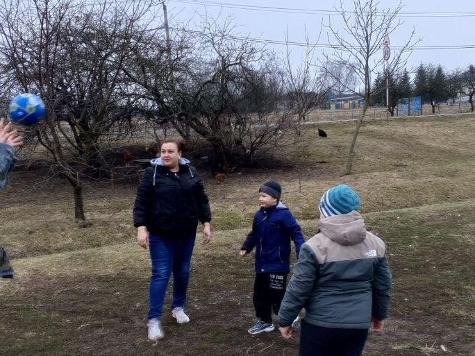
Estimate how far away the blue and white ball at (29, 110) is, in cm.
459.4
